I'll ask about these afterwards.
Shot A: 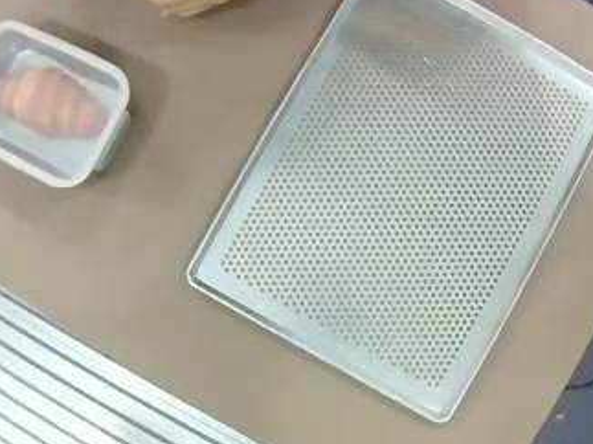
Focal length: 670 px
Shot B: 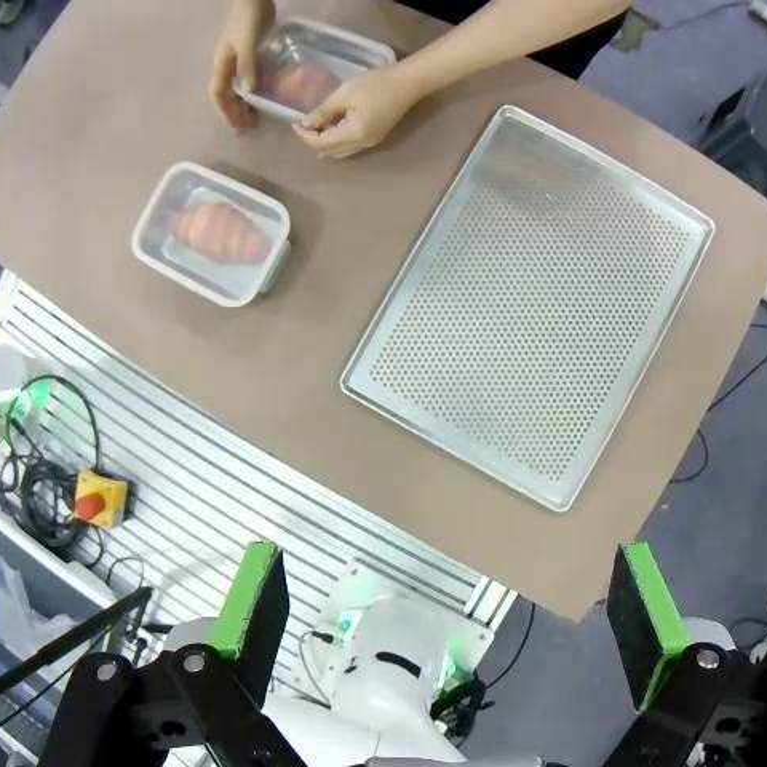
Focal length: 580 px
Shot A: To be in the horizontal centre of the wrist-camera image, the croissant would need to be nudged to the right.
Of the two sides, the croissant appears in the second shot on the left.
